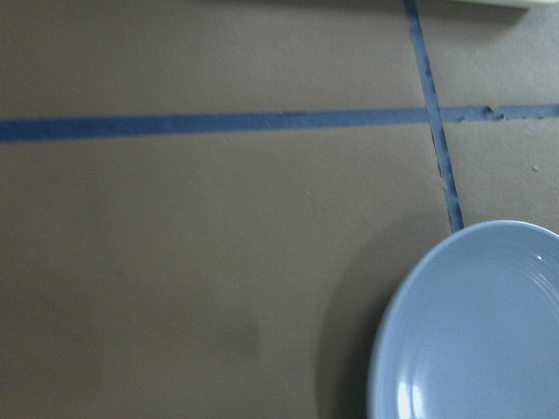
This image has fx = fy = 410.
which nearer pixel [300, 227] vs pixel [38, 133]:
pixel [38, 133]
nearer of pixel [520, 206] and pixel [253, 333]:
pixel [253, 333]
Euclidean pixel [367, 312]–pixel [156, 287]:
11.7 centimeters
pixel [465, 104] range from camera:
27.9 centimeters
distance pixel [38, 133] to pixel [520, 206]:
29.8 centimeters
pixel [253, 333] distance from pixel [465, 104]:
20.9 centimeters
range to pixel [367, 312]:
23.2 centimeters
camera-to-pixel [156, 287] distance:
19.6 centimeters
